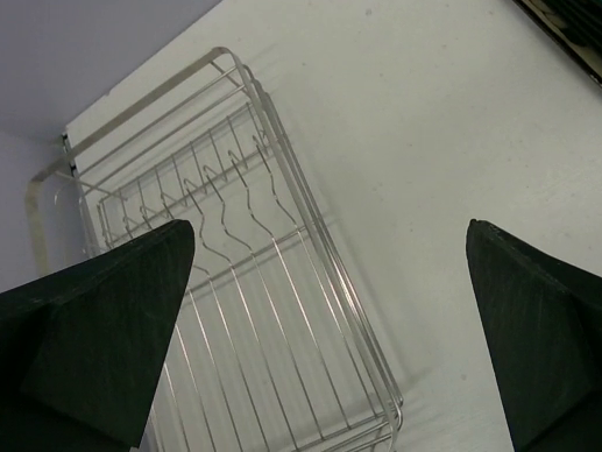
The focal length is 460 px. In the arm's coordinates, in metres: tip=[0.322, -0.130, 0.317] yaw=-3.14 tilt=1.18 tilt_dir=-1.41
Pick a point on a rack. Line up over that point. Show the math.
Rack: pixel (276, 365)
Spot straight below the gripper: (456, 277)
Gap right in the picture ≈ -0.192 m
Gap up in the picture ≈ -0.086 m
Picture right, in the arm's axes = (cos(yaw), sin(yaw)) = (cos(-3.14), sin(-3.14)) = (-1.000, -0.002)
Picture up, in the arm's axes = (-sin(yaw), cos(yaw)) = (0.002, -1.000)
Move = gap right × picture right + gap up × picture up = -0.192 × (-1.000, -0.002) + (-0.086) × (0.002, -1.000) = (0.192, 0.086) m
New position = tip + move = (0.322, -0.130) + (0.192, 0.086) = (0.514, -0.044) m
Length of the move = √(0.192² + 0.086²) = 0.210 m
Already lined up (within 0.02 m)? 0.210 ≥ 0.02, so no
